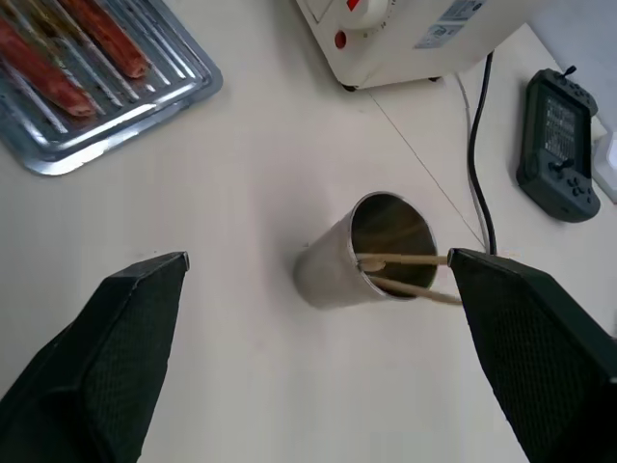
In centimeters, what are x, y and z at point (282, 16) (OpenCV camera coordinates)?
(-2.0, -21.0, 37.2)

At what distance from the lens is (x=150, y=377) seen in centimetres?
7.7

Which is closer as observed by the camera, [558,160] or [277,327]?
[277,327]

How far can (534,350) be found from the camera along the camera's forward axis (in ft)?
0.221

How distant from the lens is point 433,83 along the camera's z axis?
1.433 ft

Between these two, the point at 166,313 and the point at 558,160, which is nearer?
the point at 166,313

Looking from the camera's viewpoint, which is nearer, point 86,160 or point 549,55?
point 86,160

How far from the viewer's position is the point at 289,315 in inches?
10.56

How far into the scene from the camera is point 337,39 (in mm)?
315

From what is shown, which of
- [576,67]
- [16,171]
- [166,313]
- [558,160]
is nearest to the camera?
[166,313]

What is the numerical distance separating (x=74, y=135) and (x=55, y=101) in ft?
0.078

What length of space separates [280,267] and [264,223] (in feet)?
0.116

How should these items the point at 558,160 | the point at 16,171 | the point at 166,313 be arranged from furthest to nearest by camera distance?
the point at 558,160 > the point at 16,171 > the point at 166,313

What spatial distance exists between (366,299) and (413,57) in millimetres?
225

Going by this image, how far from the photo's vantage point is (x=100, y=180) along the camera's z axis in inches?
9.64

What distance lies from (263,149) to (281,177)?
0.027 meters

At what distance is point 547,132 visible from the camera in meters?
0.452

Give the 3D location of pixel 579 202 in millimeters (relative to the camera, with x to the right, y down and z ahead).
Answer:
(311, -32, 422)

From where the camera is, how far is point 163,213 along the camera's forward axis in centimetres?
25.6

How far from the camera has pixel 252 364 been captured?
246 millimetres

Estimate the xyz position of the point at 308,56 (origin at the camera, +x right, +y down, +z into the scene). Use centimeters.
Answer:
(0.5, -16.9, 36.7)

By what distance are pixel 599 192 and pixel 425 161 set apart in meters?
0.319

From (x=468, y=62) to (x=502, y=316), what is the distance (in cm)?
38.2
